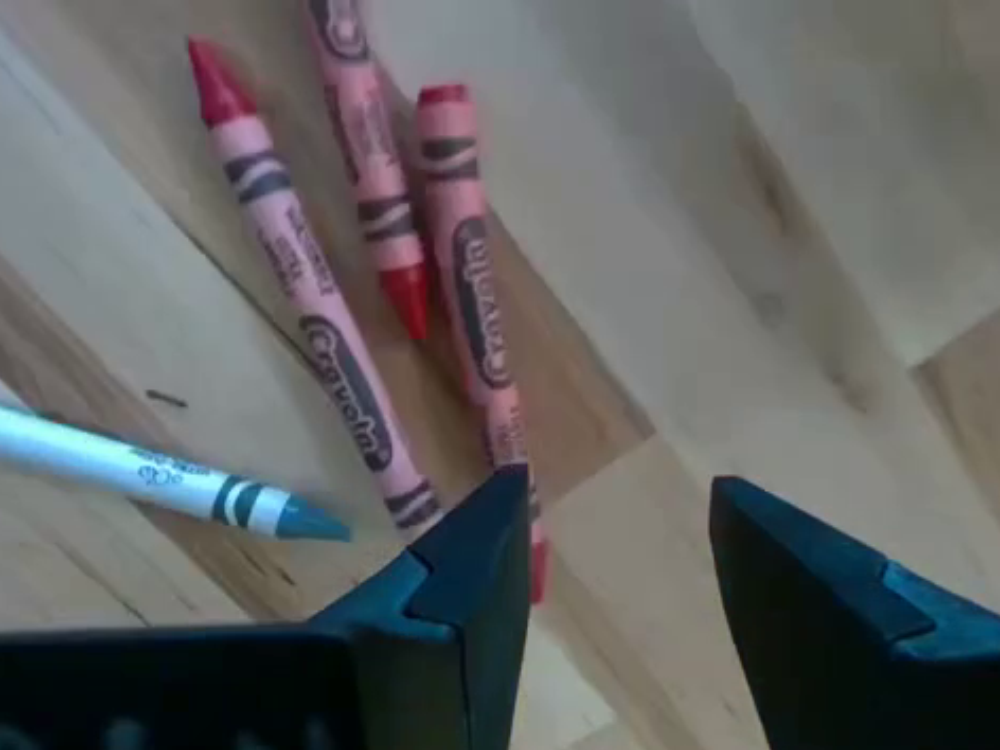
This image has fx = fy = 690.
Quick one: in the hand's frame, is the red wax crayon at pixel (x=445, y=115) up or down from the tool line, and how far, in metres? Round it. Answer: 0.06 up
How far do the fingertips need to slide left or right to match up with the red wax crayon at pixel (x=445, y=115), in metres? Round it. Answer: 0.03 left
